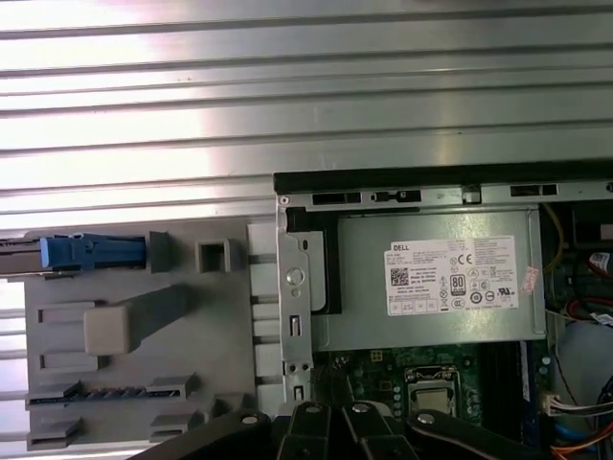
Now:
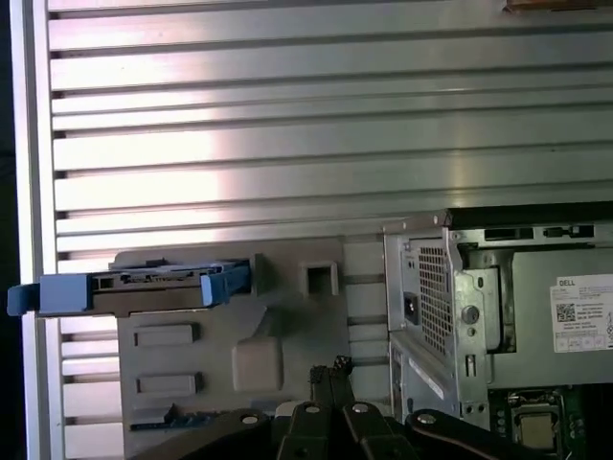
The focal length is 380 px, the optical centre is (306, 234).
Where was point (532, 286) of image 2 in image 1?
[366, 250]
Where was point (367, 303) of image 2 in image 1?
[271, 282]
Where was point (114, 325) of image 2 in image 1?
[23, 303]
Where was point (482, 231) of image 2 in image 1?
[310, 196]
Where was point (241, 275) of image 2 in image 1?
[130, 250]
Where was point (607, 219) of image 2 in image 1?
[434, 184]
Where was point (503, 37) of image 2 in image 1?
[408, 21]
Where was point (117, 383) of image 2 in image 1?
[26, 359]
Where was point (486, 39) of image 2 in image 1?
[391, 23]
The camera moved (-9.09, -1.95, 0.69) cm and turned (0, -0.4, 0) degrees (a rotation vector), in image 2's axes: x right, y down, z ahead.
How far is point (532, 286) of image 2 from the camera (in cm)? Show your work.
Same point in image 1: (366, 250)
Lens distortion: small
Without the rotation = (366, 250) rotated by (0, 0.4, 0) degrees = (369, 250)
Disparity in x = 369 - 532 = -163 px
Pixels from centre = 369 - 306 = 63 px
Depth = (focal length · move right - pixels from centre · move ahead) / disparity = (380 · (-9.09) - 63 · 0.69) / (-163) = (-3454.2 - 43.47) / (-163) = -3497.67 / (-163) = 21.5 cm
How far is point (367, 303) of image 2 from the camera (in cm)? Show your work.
Same point in image 1: (271, 282)
Lens distortion: small
Without the rotation = (271, 282) rotated by (0, 0.4, 0) degrees = (274, 282)
Disparity in x = 274 - 367 = -93 px
Pixels from centre = 274 - 306 = -32 px
Depth = (focal length · move right - pixels from centre · move ahead) / disparity = (380 · (-9.09) - (-32) · 0.69) / (-93) = (-3454.2 - (-22.08)) / (-93) = -3432.12 / (-93) = 36.9 cm
